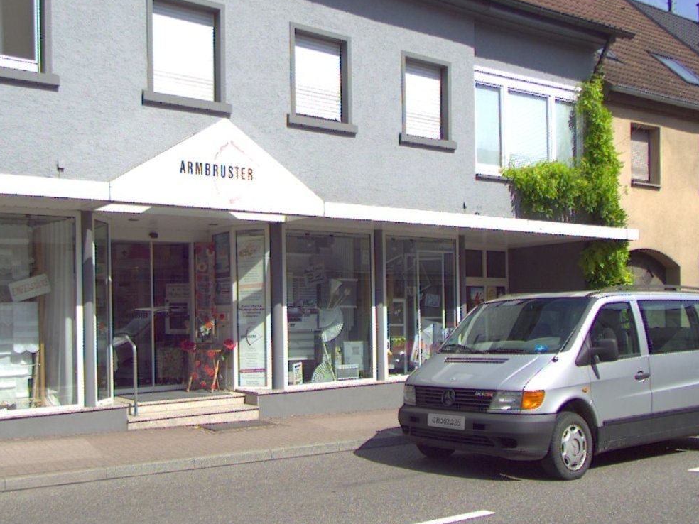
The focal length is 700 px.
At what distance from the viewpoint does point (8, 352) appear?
27.4 feet

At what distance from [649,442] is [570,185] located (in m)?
6.48

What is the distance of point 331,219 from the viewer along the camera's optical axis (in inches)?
446

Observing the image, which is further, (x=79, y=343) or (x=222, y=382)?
(x=222, y=382)

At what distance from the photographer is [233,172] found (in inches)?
351

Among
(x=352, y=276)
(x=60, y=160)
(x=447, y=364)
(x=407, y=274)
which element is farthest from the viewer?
(x=407, y=274)

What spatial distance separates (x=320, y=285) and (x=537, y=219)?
4.02m

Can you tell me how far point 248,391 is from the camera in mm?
10138

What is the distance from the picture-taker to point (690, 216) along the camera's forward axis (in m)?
18.0

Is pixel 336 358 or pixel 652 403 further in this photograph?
pixel 336 358

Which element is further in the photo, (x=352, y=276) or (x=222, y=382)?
(x=352, y=276)

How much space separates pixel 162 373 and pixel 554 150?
29.4 feet

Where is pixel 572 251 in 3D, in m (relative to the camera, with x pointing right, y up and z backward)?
(4.47, 0.17, -15.42)

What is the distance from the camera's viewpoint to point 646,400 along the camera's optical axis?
26.3ft

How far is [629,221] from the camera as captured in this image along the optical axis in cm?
1641

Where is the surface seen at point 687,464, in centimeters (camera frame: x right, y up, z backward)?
(325, -193, -743)

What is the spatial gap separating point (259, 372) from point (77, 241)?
135 inches

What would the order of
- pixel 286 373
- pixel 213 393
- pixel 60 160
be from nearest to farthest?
pixel 60 160, pixel 213 393, pixel 286 373

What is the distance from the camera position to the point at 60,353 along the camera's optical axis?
28.1ft

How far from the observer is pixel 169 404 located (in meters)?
9.26

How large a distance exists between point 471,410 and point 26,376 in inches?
224

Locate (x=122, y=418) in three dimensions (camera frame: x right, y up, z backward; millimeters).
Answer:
(-2929, -1942, -8634)

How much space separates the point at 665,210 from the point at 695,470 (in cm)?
1117
